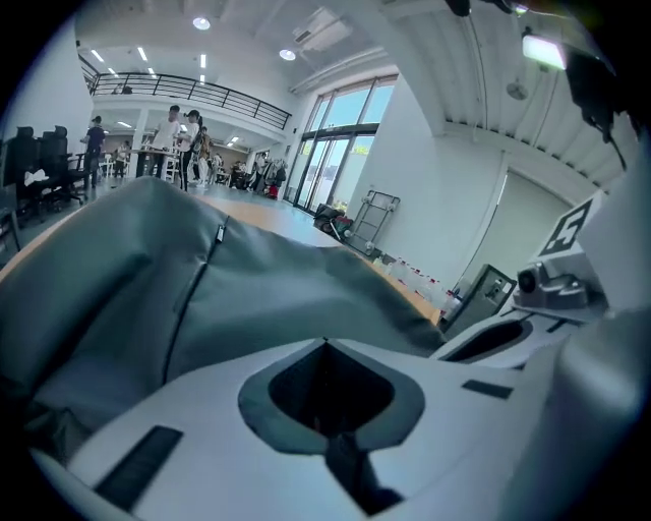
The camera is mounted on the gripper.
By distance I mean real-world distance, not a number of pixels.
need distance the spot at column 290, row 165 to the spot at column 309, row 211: about 215 centimetres
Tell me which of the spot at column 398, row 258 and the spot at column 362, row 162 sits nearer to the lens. the spot at column 398, row 258
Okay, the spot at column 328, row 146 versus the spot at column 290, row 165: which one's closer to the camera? the spot at column 328, row 146
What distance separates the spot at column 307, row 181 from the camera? about 455 centimetres
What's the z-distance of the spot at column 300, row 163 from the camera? about 478 centimetres
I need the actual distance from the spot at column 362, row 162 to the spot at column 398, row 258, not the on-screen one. about 239 centimetres
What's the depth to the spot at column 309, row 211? about 452 centimetres
